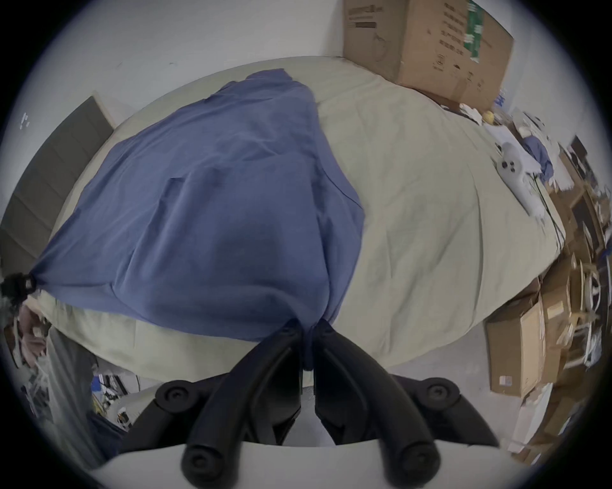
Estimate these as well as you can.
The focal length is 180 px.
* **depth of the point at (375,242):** 6 inches.
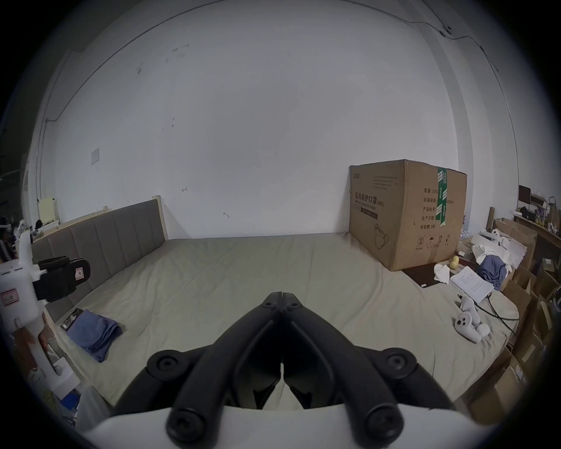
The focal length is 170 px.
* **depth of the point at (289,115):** 39 inches.
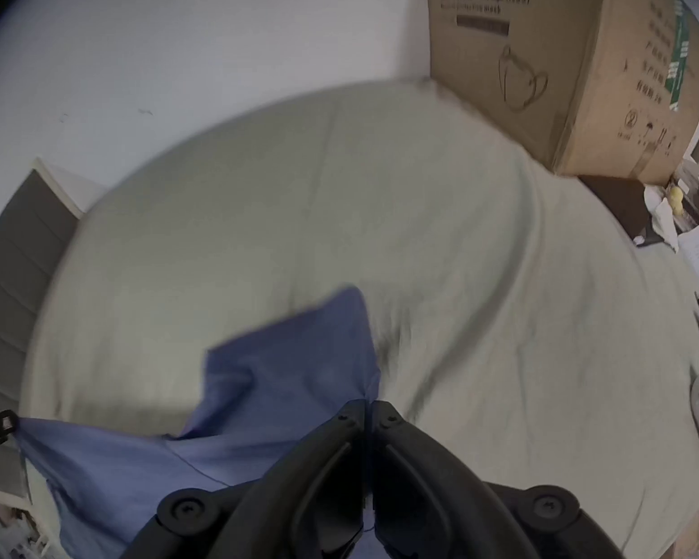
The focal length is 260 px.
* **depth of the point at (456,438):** 6 inches.
